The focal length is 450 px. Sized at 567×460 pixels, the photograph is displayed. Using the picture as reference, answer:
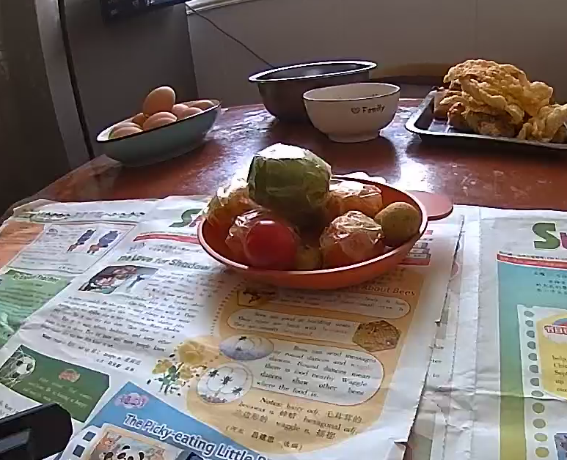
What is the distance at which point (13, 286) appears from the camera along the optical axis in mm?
364

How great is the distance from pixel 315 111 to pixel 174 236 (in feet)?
0.779

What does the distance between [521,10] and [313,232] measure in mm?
1223

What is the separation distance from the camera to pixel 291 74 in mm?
724

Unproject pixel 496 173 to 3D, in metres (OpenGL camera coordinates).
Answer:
(0.198, 0.061, -0.395)

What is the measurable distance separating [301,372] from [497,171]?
0.304 meters

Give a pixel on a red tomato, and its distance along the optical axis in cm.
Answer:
[271, 242], 24.4 cm

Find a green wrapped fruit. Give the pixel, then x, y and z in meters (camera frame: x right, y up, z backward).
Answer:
(290, 182), at (0.003, 0.028, -0.269)

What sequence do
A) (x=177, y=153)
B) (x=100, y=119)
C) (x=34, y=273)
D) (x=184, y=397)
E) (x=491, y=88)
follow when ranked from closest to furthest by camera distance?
1. (x=184, y=397)
2. (x=34, y=273)
3. (x=491, y=88)
4. (x=177, y=153)
5. (x=100, y=119)

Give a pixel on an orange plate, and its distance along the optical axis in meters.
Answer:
[374, 272], 0.239 meters

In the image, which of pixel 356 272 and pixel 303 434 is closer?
pixel 303 434

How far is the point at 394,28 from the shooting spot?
123.3 centimetres

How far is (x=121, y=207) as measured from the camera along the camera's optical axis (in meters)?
0.451

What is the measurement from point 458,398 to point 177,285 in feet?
0.637

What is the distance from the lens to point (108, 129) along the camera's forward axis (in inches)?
25.30

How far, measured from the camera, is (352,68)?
69.2cm

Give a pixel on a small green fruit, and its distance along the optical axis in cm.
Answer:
(400,223), 25.0 cm

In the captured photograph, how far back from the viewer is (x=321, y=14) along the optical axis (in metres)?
1.269

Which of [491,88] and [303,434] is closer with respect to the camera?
[303,434]

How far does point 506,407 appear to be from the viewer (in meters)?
0.163

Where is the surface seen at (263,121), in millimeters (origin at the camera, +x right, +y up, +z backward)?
(-36, 168, -689)
